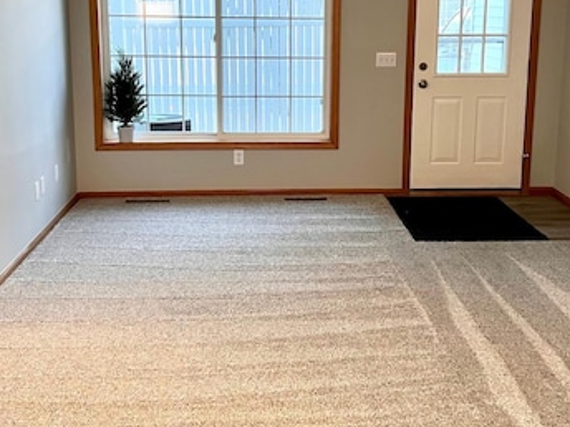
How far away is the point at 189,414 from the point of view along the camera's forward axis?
2661 mm

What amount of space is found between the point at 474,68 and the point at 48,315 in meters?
3.59

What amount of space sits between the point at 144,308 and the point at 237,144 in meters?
2.25

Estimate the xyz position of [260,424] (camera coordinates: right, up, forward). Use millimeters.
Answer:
(-82, -726, 2596)

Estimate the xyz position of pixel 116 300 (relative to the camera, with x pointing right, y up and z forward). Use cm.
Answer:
(-82, -42, 365)

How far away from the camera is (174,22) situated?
537 cm

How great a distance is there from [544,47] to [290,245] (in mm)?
2597

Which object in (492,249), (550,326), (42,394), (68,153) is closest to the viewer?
(42,394)

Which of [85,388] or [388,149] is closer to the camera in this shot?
[85,388]

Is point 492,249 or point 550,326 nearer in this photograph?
point 550,326

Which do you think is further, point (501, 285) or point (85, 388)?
point (501, 285)

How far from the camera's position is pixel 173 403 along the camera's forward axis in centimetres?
273

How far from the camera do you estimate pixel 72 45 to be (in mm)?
5256

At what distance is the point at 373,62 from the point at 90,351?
3203mm

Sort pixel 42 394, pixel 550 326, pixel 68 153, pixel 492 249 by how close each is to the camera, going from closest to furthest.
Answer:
1. pixel 42 394
2. pixel 550 326
3. pixel 492 249
4. pixel 68 153

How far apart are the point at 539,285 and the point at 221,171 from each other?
263 cm

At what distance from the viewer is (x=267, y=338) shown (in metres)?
3.24

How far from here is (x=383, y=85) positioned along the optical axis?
5458mm

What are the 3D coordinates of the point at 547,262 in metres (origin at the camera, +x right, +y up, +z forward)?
(1.50, -0.28, 4.17)

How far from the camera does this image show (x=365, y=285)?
383cm

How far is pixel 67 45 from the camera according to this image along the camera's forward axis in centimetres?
518

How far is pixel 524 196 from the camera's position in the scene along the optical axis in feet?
18.6

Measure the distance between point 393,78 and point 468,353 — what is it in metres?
2.85
